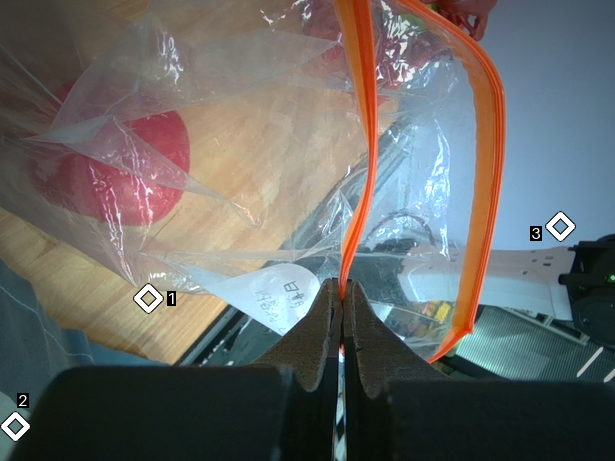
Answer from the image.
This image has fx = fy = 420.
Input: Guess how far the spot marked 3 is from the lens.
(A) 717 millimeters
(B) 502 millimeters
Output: (A)
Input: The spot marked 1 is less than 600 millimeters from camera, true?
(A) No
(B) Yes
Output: (B)
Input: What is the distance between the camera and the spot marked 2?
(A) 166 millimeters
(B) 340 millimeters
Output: (A)
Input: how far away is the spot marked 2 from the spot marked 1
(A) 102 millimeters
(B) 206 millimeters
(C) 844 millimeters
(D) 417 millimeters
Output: (B)
